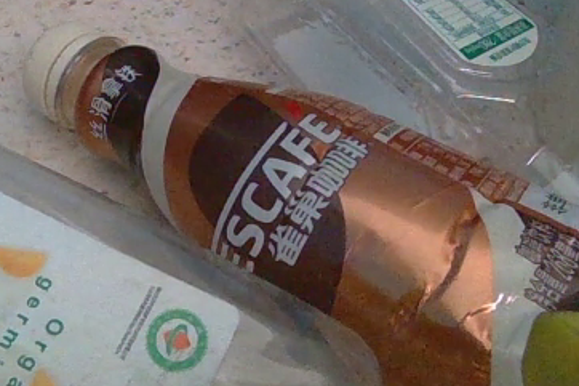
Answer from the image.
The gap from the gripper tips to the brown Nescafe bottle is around 5.3 centimeters.
